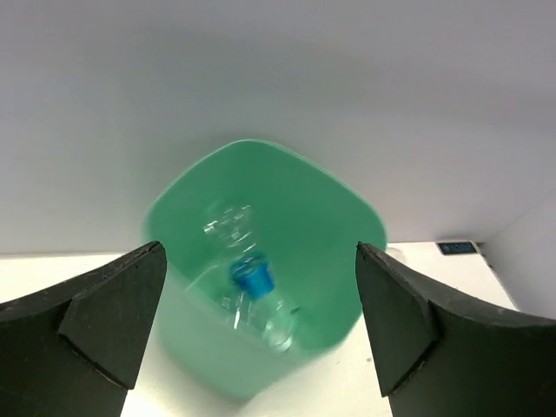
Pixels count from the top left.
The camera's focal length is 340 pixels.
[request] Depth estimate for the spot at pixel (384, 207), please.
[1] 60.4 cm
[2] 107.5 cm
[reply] [1] 60.4 cm
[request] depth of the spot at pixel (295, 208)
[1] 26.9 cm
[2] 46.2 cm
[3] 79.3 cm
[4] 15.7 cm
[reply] [2] 46.2 cm
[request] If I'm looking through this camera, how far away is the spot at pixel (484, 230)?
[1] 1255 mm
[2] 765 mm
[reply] [2] 765 mm
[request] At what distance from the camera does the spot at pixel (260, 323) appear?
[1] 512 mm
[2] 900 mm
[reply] [1] 512 mm
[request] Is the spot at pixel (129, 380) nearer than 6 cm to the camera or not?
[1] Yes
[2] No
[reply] [2] No
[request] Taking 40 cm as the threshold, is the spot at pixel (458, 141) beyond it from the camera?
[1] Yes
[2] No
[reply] [1] Yes
